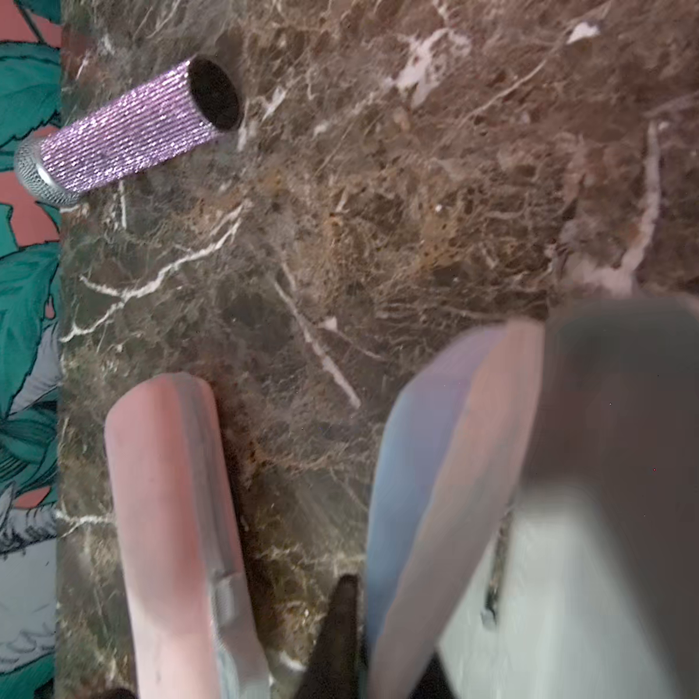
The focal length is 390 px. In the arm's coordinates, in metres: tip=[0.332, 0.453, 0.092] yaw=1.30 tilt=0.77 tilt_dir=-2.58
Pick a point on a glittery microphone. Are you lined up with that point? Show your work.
Glittery microphone: pixel (173, 112)
Going straight down, the gripper lands at: (484, 501)
Error right in the picture ≈ -0.159 m
Error up in the picture ≈ 0.182 m
Picture right, in the arm's axes = (cos(yaw), sin(yaw)) = (cos(1.30), sin(1.30)) = (0.267, 0.964)
Picture up, in the arm's axes = (-sin(yaw), cos(yaw)) = (-0.964, 0.267)
Move = error right × picture right + error up × picture up = -0.159 × (0.267, 0.964) + 0.182 × (-0.964, 0.267) = (-0.218, -0.105) m
Goal = tip + move = (0.332, 0.453) + (-0.218, -0.105) = (0.114, 0.348) m
Distance to move = √((-0.218)² + (-0.105)²) = 0.242 m
Lined up (within 0.02 m)? 0.242 ≥ 0.02, so no
